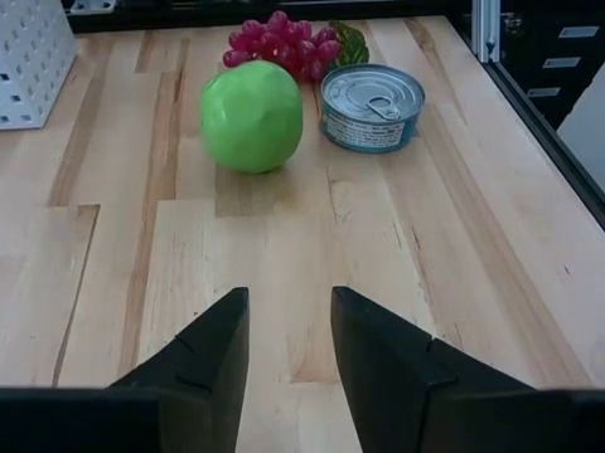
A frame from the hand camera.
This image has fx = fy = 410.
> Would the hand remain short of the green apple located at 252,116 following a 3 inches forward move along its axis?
yes
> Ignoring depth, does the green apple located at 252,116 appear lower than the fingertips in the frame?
No.
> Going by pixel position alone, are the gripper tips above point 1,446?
Yes.
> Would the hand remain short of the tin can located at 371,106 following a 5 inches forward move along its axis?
yes
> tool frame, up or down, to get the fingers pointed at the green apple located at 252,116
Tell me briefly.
It's up in the gripper's frame.
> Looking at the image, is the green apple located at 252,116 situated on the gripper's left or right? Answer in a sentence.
The side of the gripper that the green apple located at 252,116 is on is the left.
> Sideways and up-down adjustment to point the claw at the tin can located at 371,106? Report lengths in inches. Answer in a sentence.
Before approaching the tin can located at 371,106, the arm must first move 3.3 inches right and 1.5 inches up.
